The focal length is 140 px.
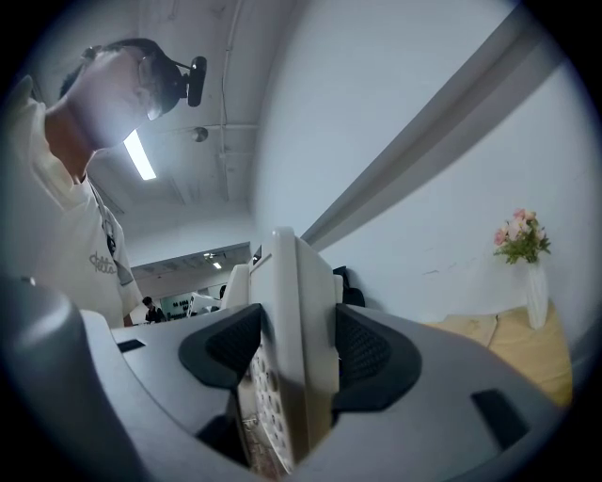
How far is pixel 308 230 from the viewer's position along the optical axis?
3.481 ft

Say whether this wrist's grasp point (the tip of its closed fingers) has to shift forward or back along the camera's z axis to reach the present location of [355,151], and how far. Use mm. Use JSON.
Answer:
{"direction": "forward", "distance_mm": 415}

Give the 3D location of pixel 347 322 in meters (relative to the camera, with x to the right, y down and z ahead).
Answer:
(0.028, 0.050, 0.074)

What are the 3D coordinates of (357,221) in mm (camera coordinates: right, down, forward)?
(344, -98, 807)

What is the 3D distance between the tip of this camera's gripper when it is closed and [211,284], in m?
6.614

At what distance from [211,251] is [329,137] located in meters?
3.019

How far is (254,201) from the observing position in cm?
260.5

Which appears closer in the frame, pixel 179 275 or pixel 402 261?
pixel 402 261

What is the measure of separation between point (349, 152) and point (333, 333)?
0.669 metres

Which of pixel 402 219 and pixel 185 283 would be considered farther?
pixel 185 283

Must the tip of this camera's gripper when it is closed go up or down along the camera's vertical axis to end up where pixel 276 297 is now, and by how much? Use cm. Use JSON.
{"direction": "up", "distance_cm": 2.0}

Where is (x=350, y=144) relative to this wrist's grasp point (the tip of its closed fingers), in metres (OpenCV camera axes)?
(0.225, -0.459, 0.425)

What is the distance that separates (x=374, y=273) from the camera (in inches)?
30.18

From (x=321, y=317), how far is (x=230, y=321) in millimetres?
54

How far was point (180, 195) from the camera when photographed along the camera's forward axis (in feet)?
7.899

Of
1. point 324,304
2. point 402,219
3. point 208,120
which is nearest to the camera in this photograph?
point 324,304

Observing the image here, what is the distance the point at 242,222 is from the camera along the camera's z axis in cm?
305.9

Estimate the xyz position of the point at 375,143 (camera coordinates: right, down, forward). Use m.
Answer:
(0.280, -0.350, 0.432)

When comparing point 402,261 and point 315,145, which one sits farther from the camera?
point 315,145

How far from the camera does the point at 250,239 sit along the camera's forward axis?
9.802 ft

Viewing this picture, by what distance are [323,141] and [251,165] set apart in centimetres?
210.3

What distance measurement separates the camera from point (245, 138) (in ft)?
5.827

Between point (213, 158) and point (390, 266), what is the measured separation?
2849 millimetres

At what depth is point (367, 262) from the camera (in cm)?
80.4

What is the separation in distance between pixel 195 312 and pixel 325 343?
249mm

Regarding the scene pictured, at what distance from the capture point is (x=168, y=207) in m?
2.552

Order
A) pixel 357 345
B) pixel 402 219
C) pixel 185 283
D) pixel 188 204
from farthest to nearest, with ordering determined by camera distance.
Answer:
pixel 185 283 > pixel 188 204 > pixel 402 219 > pixel 357 345
